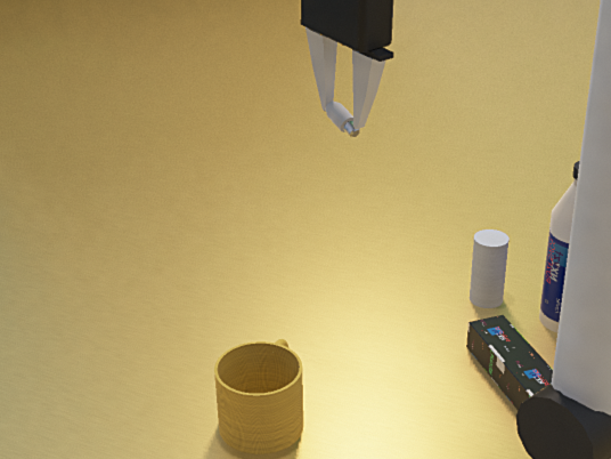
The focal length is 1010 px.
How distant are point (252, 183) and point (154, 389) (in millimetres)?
519

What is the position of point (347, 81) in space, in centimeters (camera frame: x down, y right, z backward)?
(-28.3, 7.9, -194.2)

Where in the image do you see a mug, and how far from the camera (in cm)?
[262, 412], 101.1 cm

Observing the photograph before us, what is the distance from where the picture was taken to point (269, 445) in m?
1.03

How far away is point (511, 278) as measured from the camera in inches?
52.18

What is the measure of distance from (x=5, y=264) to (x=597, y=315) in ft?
2.81

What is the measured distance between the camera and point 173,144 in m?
1.71

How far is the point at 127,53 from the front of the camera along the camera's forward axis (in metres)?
2.12

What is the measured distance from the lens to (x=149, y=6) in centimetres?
240.0

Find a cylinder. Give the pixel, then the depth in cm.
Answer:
(488, 268), 123.7 cm

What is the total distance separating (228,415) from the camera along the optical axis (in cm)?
102.8

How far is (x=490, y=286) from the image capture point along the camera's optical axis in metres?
1.25

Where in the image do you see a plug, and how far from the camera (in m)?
[341,118], 0.994 m

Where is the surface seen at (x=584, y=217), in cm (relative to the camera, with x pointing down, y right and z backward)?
(-0.9, 21.2, -78.2)

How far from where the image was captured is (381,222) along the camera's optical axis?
1.46 m

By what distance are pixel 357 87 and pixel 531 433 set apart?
350 mm
